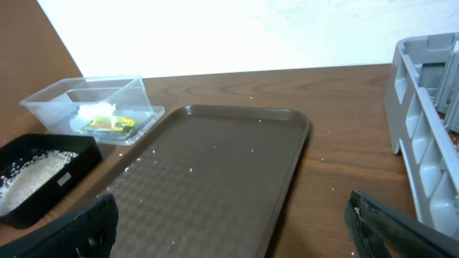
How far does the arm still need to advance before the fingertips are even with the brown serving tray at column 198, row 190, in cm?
About 19.1 centimetres, forward only.
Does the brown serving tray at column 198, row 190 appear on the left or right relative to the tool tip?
Should be left.
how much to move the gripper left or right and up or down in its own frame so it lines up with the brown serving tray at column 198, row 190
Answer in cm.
The gripper should go 4.3 centimetres to the left and 14.7 centimetres down.
